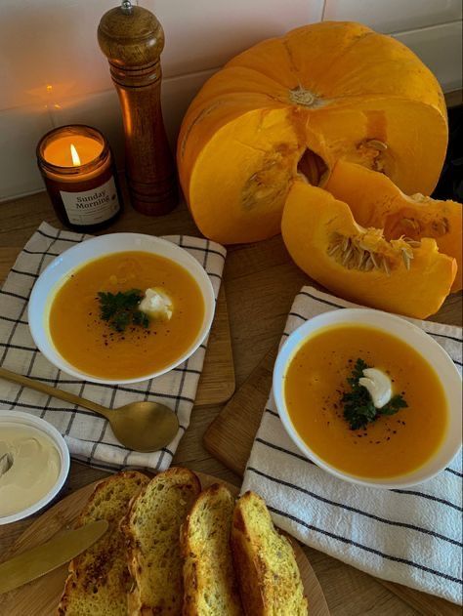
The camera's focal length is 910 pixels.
(1) The parsley garnish near (364,402) width?
Solution: 53mm, roughly.
(2) The cut pumpkin wedge near (363,257) — real length?
Solution: Estimated 171mm.
(3) How long does the candle in glass jar measure from end to end?
Solution: 108mm or so.
(4) Jaw opening for the candle in glass jar?
Solution: Probably around 71mm.
(5) Find the true width of the white bowl of soup near (112,309).
Solution: 174mm or so.
